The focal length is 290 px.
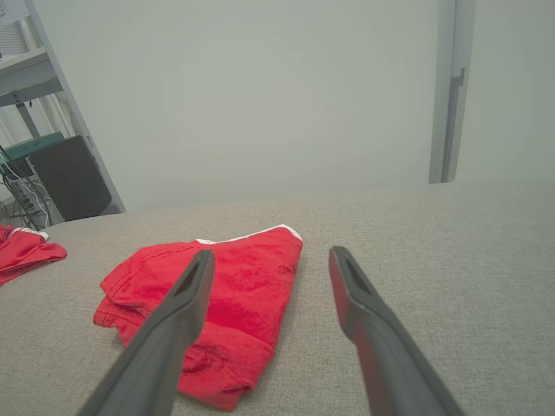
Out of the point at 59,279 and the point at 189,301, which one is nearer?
the point at 189,301

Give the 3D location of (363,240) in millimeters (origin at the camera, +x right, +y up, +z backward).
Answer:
(98, -38, -329)

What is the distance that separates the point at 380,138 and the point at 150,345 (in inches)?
29.37

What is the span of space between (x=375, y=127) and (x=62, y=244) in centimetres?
70.2

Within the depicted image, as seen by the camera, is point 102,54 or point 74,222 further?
point 102,54

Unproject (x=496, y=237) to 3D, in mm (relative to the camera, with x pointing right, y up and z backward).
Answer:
(229, -31, -300)

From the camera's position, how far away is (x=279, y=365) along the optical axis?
20.4 centimetres

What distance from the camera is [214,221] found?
17.67 inches

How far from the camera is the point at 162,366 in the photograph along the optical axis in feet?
0.20

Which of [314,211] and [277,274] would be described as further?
[314,211]

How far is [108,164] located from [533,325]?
3.376 feet

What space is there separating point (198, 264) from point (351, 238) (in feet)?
0.88

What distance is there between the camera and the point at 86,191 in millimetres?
1675

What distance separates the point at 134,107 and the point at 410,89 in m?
0.70

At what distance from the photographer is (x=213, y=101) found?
2.473 ft

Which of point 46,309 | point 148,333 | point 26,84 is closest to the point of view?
point 148,333

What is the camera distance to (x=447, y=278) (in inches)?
10.05

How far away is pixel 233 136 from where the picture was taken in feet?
2.58

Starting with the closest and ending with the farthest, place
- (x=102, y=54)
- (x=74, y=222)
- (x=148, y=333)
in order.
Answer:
1. (x=148, y=333)
2. (x=74, y=222)
3. (x=102, y=54)

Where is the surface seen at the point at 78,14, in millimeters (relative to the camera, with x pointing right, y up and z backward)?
(-496, 483, -713)

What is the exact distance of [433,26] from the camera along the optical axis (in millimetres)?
607

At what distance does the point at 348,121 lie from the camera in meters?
0.72

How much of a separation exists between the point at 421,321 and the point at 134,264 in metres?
0.25
